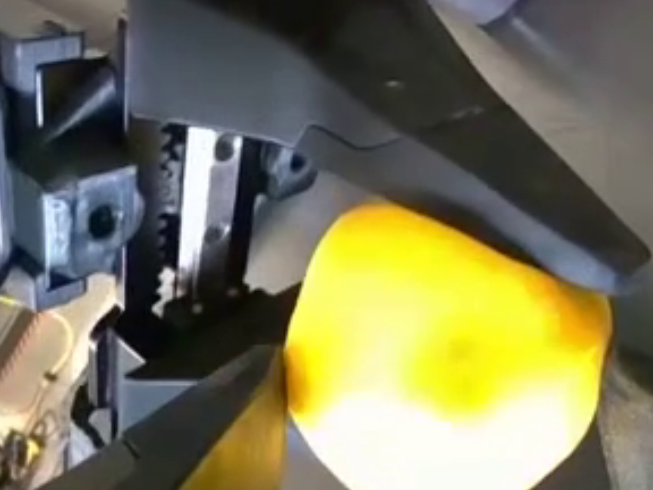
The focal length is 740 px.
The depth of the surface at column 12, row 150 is 13.6 centimeters.
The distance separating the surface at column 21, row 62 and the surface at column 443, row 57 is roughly 7.1 centimeters.
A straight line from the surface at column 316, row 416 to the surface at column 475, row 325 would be 2.6 centimeters long.
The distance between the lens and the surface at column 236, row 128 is 11.6 centimeters.
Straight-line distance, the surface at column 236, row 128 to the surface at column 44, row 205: 4.2 centimeters.
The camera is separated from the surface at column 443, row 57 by 12.4 centimeters.
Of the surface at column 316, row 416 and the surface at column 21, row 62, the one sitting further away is the surface at column 21, row 62.
